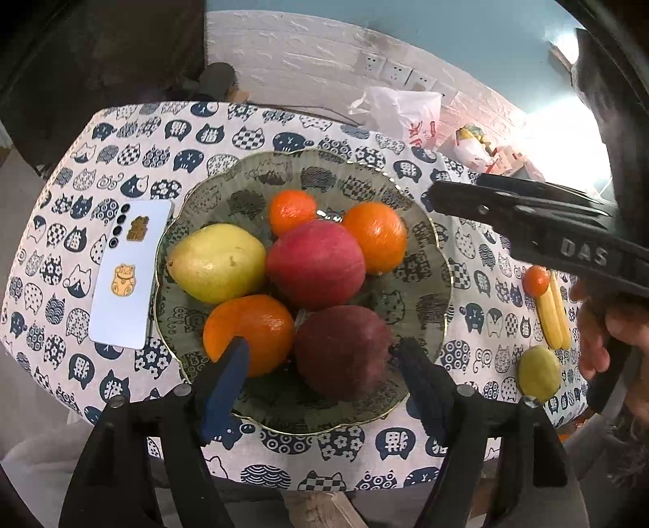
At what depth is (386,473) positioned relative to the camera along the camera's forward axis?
0.163 metres

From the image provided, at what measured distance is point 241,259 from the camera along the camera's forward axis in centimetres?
16.9

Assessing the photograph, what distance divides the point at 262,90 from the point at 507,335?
3.125 feet

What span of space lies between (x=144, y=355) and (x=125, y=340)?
0.023m

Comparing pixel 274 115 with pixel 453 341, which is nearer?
pixel 453 341

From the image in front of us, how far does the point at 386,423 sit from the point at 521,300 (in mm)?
275

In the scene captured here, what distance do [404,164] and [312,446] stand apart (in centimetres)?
32.6

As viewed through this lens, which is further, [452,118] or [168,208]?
[452,118]

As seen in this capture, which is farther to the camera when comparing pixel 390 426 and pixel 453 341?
pixel 453 341

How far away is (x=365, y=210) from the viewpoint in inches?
7.74

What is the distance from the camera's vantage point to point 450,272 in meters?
0.194

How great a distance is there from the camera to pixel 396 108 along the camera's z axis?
556 millimetres

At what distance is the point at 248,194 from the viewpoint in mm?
251

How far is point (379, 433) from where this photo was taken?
18.3 cm

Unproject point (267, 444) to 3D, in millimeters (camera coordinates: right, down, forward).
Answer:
(-44, 136, 161)

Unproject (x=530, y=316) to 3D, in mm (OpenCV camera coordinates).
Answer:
(324, 66, 283)

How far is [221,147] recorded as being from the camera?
0.841 feet
